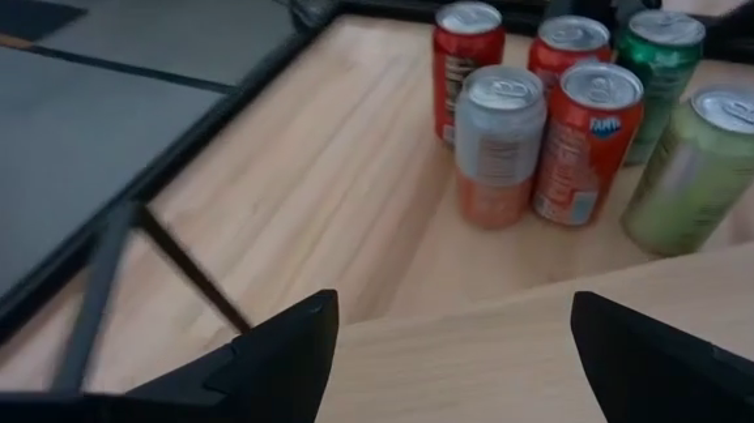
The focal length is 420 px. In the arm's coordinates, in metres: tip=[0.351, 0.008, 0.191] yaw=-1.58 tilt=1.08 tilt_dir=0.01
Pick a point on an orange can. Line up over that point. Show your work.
Orange can: pixel (584, 128)
Going straight down, the gripper lands: below the picture
Offset right in the picture ≈ 0.097 m
Offset up in the picture ≈ 0.188 m
Picture right, in the arm's axes = (cos(yaw), sin(yaw)) = (cos(-1.58), sin(-1.58)) = (-0.009, -1.000)
Picture up, in the arm's axes = (-sin(yaw), cos(yaw)) = (1.000, -0.009)
Move = offset right · picture right + offset up · picture up = 0.097 · (-0.009, -1.000) + 0.188 · (1.000, -0.009) = (0.187, -0.099) m
Goal = tip + move = (0.351, 0.008) + (0.187, -0.099) = (0.538, -0.091) m
Length of the move = √(0.187² + (-0.099)²) = 0.212 m
Lined up to begin with (within 0.02 m)? 0.212 ≥ 0.02, so no
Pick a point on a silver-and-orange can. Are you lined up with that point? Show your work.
Silver-and-orange can: pixel (497, 148)
Going straight down, the gripper lands: below the picture
Offset right in the picture ≈ 0.040 m
Offset up in the picture ≈ 0.188 m
Picture right, in the arm's axes = (cos(yaw), sin(yaw)) = (cos(-1.58), sin(-1.58)) = (-0.009, -1.000)
Picture up, in the arm's axes = (-sin(yaw), cos(yaw)) = (1.000, -0.009)
Move = offset right · picture right + offset up · picture up = 0.040 · (-0.009, -1.000) + 0.188 · (1.000, -0.009) = (0.188, -0.042) m
Goal = tip + move = (0.351, 0.008) + (0.188, -0.042) = (0.539, -0.034) m
Length of the move = √(0.188² + (-0.042)²) = 0.193 m
Lined up (within 0.02 m)? 0.193 ≥ 0.02, so no
